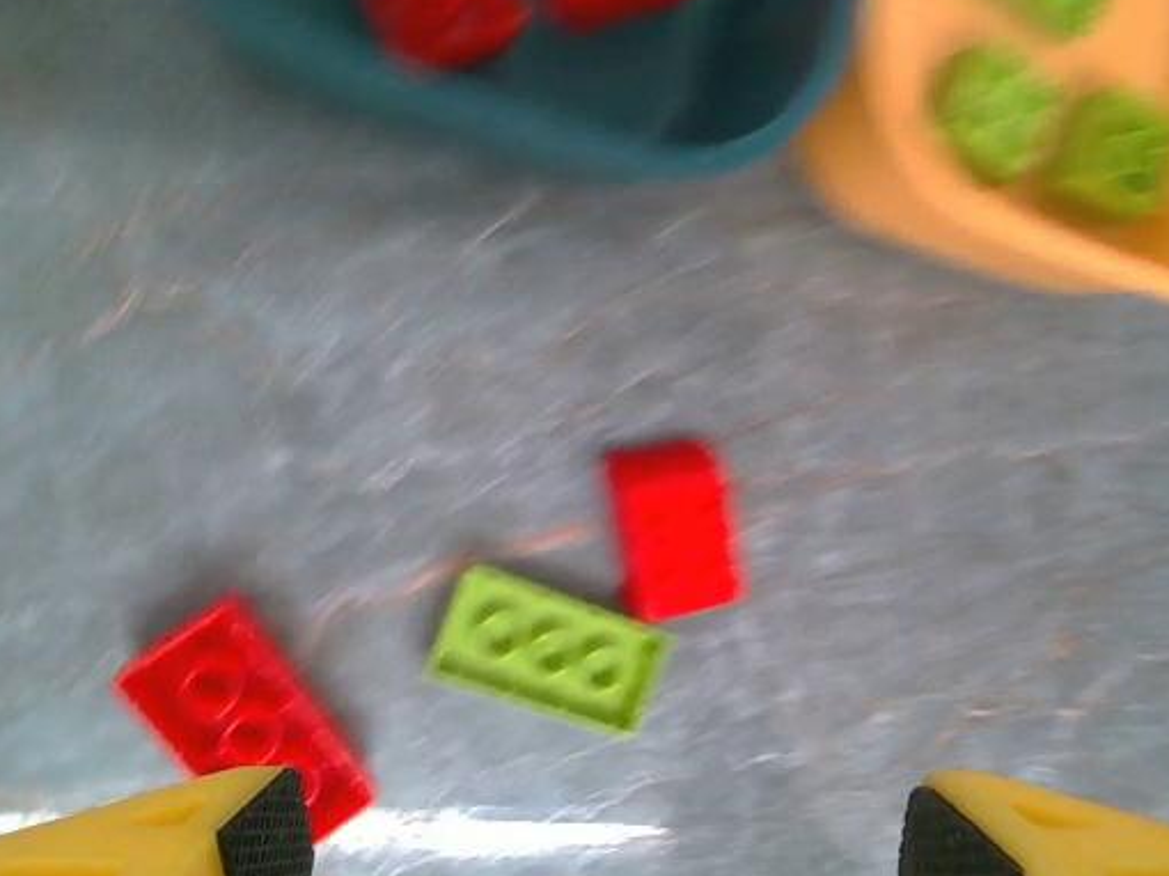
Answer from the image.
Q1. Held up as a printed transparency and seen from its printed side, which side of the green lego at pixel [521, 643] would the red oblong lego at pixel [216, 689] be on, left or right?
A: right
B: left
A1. B

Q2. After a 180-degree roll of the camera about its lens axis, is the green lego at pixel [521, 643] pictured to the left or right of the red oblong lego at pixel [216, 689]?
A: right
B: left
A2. B

